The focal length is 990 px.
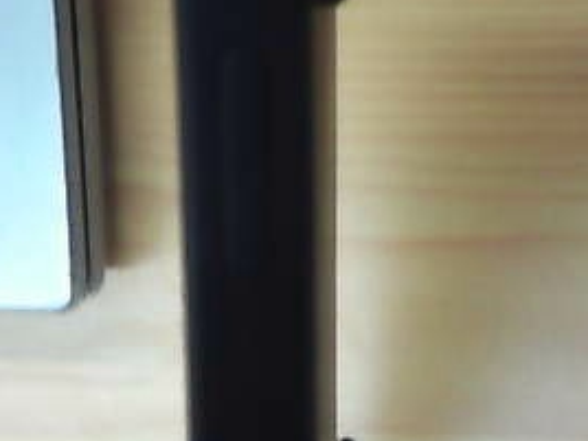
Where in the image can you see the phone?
(251, 80)

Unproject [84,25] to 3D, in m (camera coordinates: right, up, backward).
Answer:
(-0.042, 0.039, -0.202)

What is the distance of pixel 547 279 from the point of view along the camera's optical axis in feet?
0.63

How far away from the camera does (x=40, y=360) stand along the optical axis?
0.23 metres

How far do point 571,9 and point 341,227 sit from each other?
6.3cm

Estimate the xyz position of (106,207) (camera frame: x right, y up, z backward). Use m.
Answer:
(-0.039, 0.003, -0.216)

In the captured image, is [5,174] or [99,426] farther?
[99,426]

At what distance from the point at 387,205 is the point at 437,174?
12 mm

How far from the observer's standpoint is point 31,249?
0.20 metres

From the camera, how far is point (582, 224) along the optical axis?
18.8cm

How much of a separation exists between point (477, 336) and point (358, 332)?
24 millimetres

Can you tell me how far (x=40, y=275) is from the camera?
20.2cm

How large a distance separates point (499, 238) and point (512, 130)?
0.83 inches

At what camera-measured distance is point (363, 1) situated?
0.19 metres

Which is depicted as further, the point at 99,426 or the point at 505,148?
the point at 99,426

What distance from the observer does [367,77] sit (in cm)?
19.5

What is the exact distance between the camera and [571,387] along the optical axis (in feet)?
0.64
